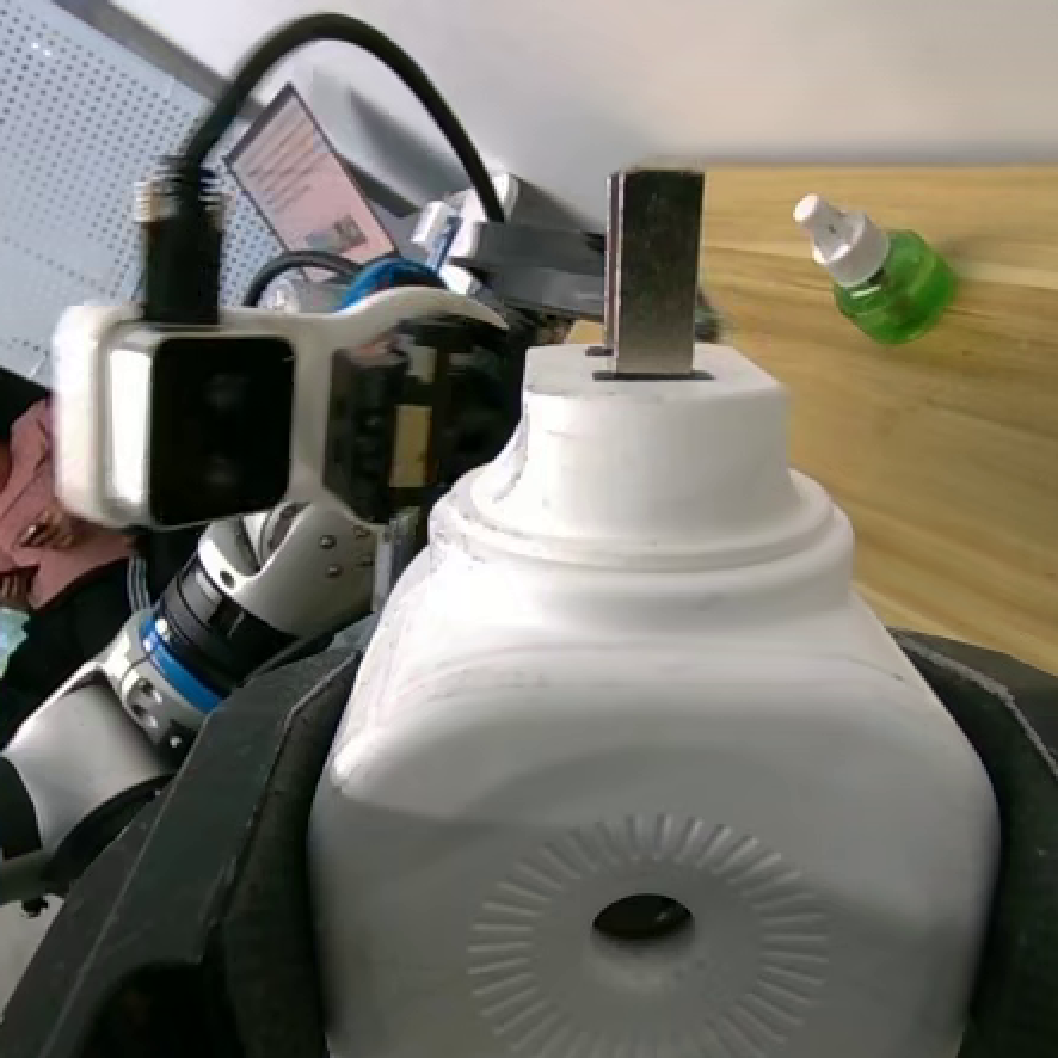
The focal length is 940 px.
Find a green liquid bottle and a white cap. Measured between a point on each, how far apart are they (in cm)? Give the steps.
Green liquid bottle: at (894, 287), depth ~ 41.4 cm
White cap: at (846, 240), depth ~ 40.4 cm
Gap across the image ~ 3.0 cm
Depth gap = 41.4 - 40.4 = 1.0 cm
Distance = sqrt(gap across the image**2 + depth gap**2) = sqrt(3.0**2 + 1.0**2) = 3.2 cm
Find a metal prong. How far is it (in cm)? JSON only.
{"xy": [655, 204], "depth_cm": 7.5}
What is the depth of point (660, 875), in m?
0.073
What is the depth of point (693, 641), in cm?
7.1
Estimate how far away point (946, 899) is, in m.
0.072
